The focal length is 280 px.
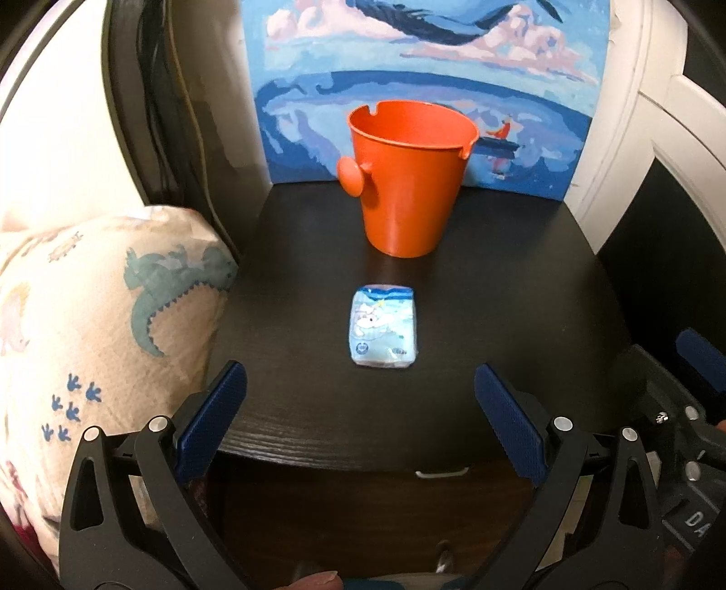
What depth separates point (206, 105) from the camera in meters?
0.315

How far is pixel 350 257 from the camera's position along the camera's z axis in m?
0.315

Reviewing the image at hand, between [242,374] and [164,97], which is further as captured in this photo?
[164,97]

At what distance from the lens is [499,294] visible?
0.926 feet

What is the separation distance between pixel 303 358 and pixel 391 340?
3.24 inches

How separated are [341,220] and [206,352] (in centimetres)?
22.5

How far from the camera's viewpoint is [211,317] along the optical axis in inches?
11.04

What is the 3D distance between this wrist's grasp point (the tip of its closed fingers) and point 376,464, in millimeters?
124

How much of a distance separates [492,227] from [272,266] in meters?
0.284

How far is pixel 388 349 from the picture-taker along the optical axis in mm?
240

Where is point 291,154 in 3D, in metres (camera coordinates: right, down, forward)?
(-0.102, -0.198, 0.362)

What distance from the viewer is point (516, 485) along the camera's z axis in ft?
1.718

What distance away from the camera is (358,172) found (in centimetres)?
21.0

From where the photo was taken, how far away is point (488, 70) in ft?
0.794

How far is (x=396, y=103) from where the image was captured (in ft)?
0.822

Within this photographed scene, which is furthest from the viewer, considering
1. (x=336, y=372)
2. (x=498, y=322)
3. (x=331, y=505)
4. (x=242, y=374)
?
(x=331, y=505)

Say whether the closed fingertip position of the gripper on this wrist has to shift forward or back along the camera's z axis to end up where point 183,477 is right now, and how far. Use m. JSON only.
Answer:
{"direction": "back", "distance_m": 0.077}

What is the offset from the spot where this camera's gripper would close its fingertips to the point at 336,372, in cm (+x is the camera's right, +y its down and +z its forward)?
(-2.3, 3.7, 11.1)

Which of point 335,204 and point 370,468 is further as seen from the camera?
point 335,204

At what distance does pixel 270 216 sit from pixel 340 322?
19.1cm

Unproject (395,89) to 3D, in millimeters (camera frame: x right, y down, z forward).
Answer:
(42, -253, 283)

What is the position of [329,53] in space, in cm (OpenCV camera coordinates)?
(-3.9, -28.8, 24.6)

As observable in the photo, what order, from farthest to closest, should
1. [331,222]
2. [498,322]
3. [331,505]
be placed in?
[331,505] > [331,222] > [498,322]

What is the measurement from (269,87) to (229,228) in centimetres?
32.1

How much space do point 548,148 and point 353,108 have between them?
0.293 metres

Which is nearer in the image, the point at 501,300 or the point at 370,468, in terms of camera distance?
the point at 370,468

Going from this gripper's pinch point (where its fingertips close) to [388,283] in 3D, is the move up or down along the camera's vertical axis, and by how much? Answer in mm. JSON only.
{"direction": "up", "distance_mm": 44}
